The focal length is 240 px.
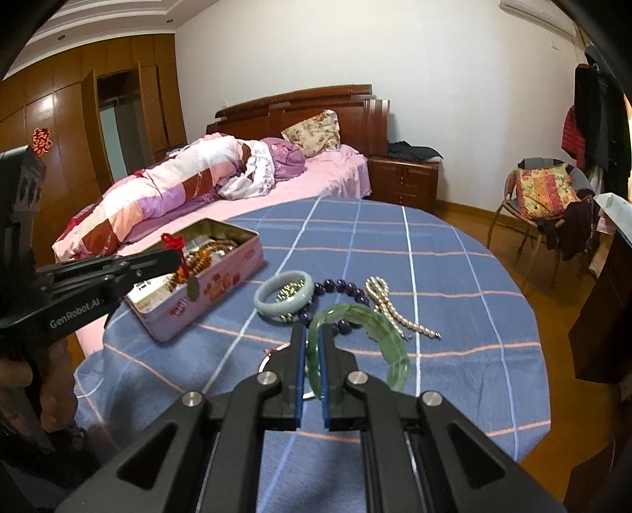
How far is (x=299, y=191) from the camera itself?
1.111m

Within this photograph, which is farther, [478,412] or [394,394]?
[478,412]

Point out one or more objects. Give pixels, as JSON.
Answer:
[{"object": "green bangle", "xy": [375, 328]}]

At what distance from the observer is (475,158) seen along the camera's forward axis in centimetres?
148.9

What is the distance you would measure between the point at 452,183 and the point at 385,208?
1773 mm

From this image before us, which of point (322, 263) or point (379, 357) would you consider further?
point (322, 263)

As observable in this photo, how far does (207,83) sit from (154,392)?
325.7cm

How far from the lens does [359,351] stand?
0.721 ft

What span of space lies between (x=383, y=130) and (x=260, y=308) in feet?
5.923

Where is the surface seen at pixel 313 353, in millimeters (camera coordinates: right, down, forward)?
(3, 42, 117)

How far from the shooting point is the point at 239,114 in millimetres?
2107

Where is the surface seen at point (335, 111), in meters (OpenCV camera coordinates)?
(0.225, -1.287, 1.651)

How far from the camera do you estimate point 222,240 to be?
40.9 centimetres

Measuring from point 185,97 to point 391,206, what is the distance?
135.69 inches

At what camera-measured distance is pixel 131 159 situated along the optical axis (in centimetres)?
245.1

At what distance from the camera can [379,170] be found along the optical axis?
5.337 ft

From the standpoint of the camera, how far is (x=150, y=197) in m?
0.861

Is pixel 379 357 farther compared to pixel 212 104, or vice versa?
pixel 212 104
